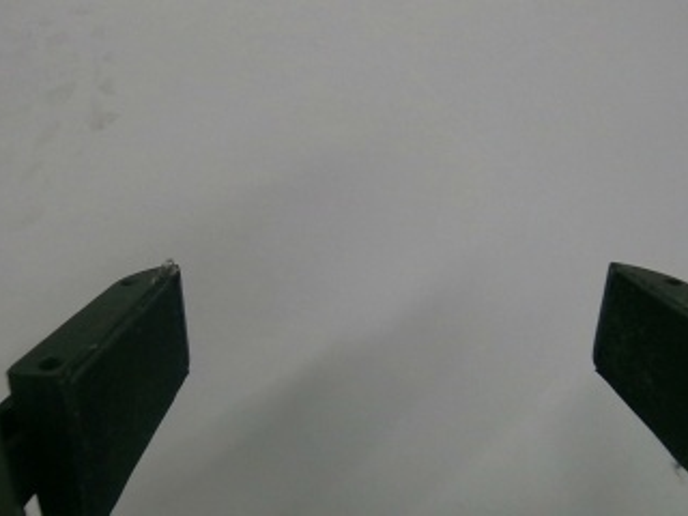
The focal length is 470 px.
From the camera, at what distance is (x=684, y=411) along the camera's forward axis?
7.5cm

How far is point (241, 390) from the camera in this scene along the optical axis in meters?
0.14

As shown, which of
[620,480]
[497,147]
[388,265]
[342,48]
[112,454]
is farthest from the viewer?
[342,48]

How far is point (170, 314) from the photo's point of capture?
8.7 centimetres

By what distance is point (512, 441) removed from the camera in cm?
13.0

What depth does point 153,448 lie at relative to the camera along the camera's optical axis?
0.13 meters

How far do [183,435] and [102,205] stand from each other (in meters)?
0.10

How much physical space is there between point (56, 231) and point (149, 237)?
0.04 m

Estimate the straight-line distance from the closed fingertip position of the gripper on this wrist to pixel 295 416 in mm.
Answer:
49

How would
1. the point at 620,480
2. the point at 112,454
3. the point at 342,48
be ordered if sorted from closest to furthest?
the point at 112,454
the point at 620,480
the point at 342,48

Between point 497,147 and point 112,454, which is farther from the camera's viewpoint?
point 497,147

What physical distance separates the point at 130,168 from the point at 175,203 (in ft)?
0.09

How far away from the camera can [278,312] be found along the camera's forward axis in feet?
0.50

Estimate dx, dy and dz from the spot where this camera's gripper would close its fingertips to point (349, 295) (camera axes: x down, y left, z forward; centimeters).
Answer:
(0.5, 0.7, 4.2)

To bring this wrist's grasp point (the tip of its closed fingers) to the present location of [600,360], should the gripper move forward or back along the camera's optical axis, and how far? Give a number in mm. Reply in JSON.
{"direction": "back", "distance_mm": 17}

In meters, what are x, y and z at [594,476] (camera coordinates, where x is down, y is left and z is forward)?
(0.059, -0.067, 0.125)

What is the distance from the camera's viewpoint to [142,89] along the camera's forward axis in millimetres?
211

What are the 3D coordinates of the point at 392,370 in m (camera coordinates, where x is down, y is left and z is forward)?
(0.034, -0.015, 0.142)

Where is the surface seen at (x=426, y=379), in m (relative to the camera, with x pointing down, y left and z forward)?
(0.036, -0.025, 0.140)

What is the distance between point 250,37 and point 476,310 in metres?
0.18

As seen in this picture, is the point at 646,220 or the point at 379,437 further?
the point at 646,220

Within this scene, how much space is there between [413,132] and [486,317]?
0.09 metres

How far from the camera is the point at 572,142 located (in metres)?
0.19

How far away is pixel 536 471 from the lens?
0.412ft

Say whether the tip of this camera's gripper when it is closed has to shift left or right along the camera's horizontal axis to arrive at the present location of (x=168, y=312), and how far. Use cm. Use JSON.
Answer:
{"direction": "left", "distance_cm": 4.1}

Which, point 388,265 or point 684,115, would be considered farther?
point 684,115

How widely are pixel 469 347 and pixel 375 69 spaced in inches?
5.50
